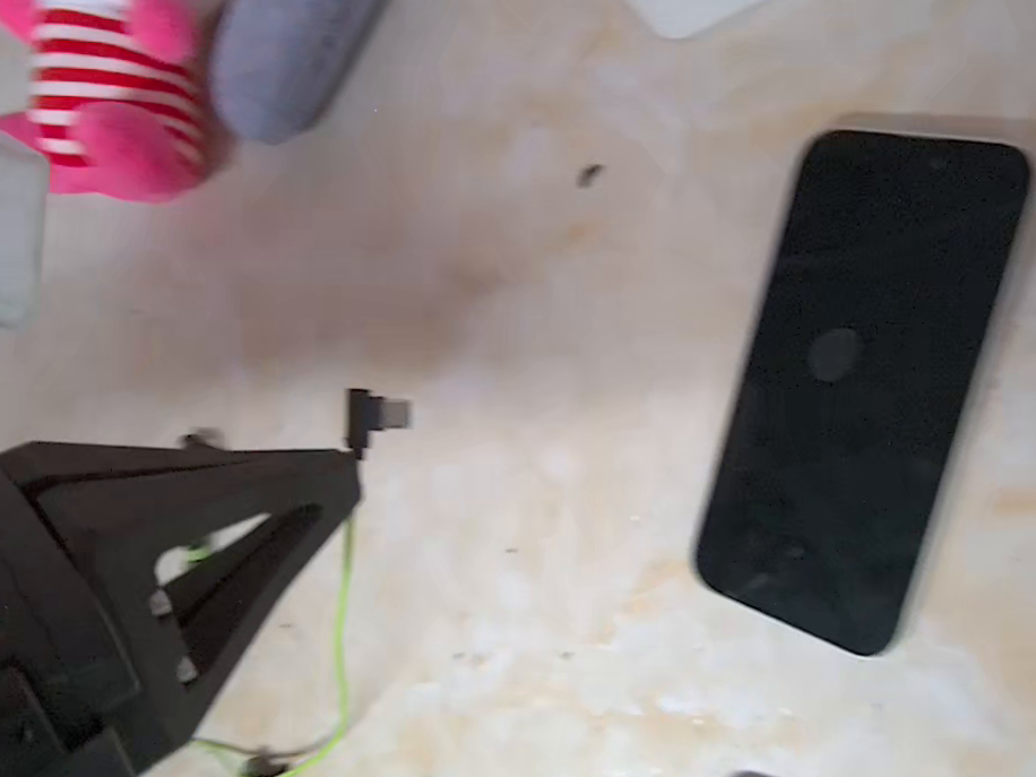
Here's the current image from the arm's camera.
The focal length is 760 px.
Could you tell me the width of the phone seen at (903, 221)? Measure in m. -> 0.068 m
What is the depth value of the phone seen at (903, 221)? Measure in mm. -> 236 mm
